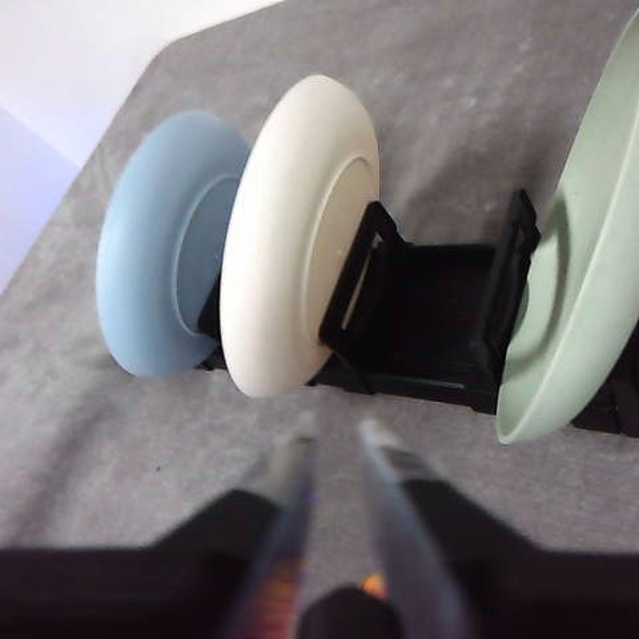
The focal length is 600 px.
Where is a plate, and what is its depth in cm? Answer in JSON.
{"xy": [310, 179], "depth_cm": 29.6}
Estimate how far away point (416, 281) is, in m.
0.439
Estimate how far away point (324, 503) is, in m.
0.396
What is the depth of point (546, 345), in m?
0.348
